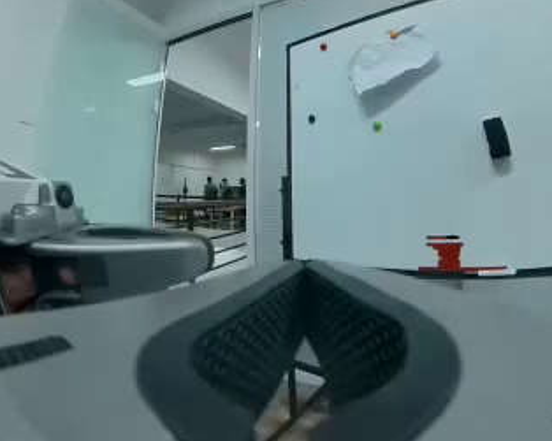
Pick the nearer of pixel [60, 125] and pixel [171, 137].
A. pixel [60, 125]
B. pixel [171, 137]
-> A
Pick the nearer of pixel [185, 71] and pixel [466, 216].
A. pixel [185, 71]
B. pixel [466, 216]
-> B
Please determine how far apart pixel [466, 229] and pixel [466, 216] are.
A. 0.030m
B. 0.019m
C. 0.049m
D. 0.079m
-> A
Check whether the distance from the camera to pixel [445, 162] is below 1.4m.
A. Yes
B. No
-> A
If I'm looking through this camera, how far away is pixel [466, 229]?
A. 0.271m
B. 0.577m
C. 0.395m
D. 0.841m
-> B
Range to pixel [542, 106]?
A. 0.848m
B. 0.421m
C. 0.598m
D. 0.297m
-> B
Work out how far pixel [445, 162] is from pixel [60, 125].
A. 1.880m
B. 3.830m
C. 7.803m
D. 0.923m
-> A
